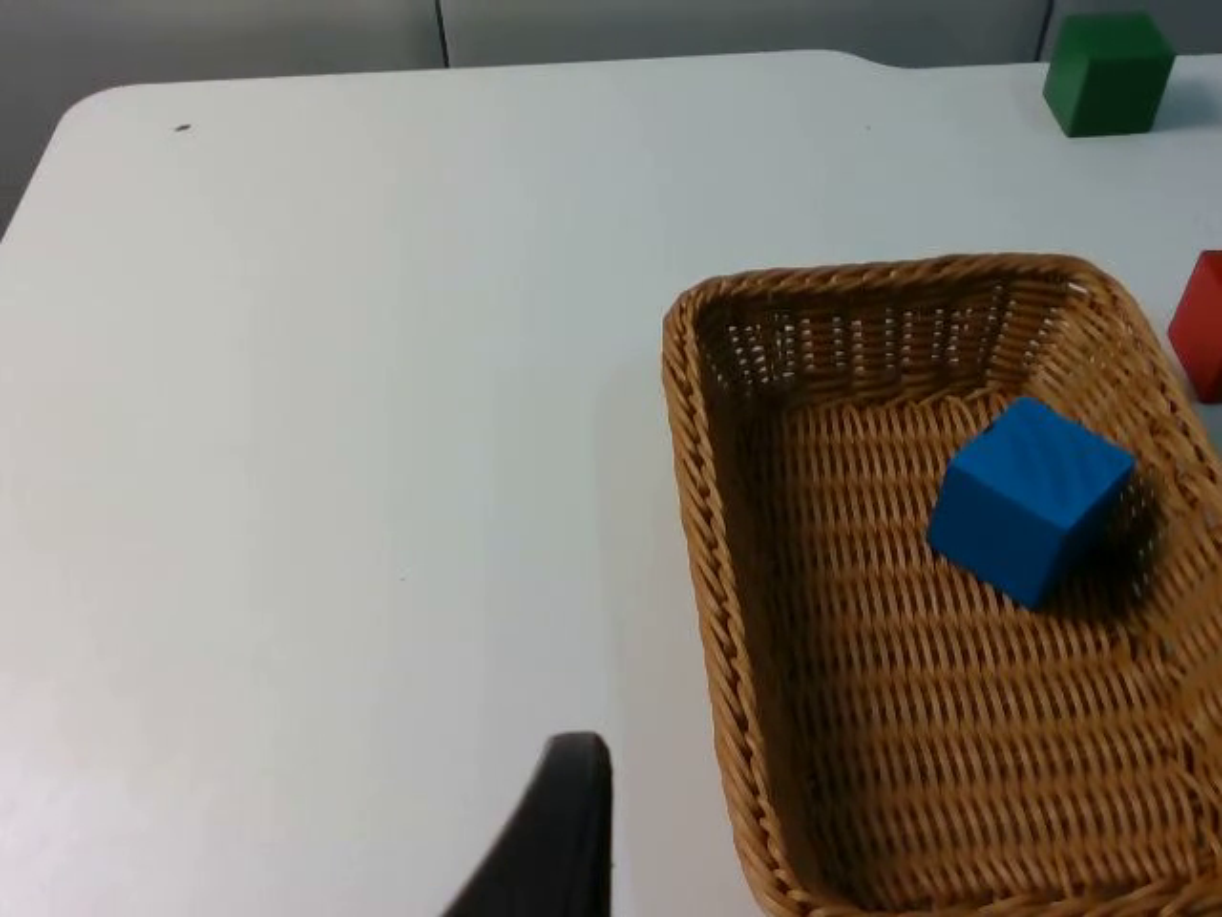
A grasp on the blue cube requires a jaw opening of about 6.5 centimeters.
